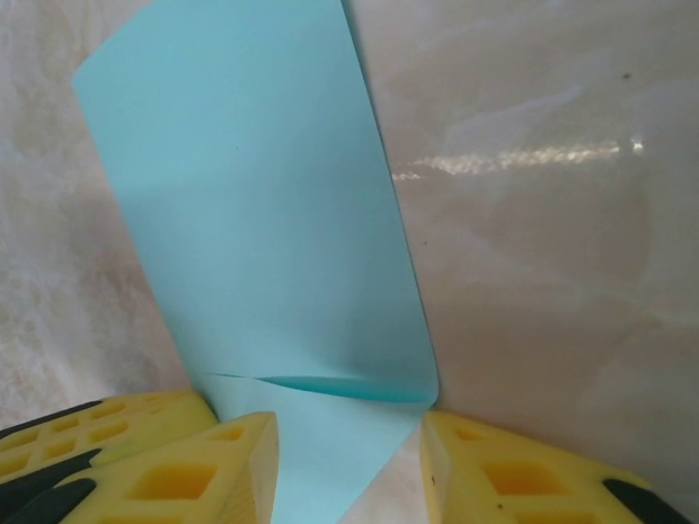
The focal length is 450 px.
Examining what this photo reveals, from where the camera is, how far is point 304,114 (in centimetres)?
9.0

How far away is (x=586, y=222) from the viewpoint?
2.57 inches

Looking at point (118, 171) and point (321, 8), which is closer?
point (321, 8)

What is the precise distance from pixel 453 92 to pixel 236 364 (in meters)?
0.095

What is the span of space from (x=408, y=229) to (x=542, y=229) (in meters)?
0.024

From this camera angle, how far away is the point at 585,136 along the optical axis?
0.062 metres

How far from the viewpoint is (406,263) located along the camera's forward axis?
8.6 cm

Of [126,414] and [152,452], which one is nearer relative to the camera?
[152,452]

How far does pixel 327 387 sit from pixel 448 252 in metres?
0.049

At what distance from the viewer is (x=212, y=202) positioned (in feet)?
0.379

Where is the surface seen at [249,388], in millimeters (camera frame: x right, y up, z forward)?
(-29, -37, 128)

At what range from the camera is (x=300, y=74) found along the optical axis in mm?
88

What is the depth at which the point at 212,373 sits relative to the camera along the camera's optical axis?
139 millimetres

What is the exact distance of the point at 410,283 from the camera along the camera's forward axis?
0.086 meters

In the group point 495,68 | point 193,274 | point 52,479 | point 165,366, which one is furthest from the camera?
point 165,366

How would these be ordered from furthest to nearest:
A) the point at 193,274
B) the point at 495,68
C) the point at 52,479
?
1. the point at 193,274
2. the point at 52,479
3. the point at 495,68

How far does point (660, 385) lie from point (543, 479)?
0.88 inches

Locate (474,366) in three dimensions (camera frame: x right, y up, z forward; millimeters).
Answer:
(23, -20, 83)

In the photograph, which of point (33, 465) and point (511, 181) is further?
point (33, 465)

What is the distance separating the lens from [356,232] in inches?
3.57

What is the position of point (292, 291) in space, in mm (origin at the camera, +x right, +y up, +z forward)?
(-14, -7, 107)

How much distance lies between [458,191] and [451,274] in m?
0.015

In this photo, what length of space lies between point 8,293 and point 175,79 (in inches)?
8.32
